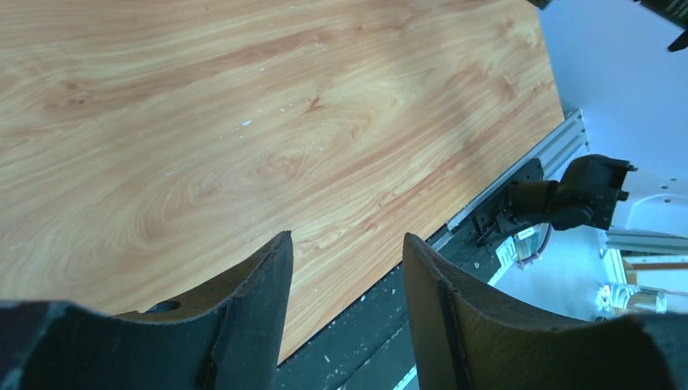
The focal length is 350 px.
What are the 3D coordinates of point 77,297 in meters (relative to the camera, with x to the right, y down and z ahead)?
(-0.191, 0.070, 0.243)

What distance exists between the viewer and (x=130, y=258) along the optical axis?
0.262 m

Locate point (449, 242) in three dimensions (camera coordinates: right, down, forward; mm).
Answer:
(133, 58, 466)

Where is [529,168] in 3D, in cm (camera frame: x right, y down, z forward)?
(29.3, -4.9, 57.0)

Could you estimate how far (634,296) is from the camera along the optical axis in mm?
699

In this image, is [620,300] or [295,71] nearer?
[295,71]

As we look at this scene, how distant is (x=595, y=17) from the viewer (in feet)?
2.004

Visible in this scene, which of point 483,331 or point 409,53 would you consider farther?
point 409,53

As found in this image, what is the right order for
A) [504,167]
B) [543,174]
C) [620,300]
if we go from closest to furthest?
[504,167] < [543,174] < [620,300]

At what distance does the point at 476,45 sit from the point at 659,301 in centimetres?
60.8

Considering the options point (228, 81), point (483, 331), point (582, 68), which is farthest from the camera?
point (582, 68)

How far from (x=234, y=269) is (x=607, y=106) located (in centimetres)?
79.6

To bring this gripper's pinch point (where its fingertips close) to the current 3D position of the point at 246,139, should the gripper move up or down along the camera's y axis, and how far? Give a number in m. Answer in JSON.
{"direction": "up", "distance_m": 0.070}

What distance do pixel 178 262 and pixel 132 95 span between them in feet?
0.437

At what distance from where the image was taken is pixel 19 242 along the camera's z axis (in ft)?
0.744

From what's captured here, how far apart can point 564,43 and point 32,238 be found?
820 mm

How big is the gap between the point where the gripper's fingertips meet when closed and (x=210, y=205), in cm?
18.7

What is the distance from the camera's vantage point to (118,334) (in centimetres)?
4.1

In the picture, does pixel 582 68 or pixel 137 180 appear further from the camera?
pixel 582 68

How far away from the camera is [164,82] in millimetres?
276

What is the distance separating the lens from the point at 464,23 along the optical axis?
497 mm

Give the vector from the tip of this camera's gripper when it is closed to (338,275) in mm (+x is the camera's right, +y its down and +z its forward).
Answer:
(-11, 63, 218)

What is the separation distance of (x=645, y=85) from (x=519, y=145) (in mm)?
267

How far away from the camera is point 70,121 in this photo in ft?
0.795

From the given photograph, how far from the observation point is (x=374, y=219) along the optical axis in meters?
0.396

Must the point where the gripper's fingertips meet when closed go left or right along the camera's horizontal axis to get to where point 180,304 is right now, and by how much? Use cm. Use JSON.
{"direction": "left", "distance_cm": 3.4}

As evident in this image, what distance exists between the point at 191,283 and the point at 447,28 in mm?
442
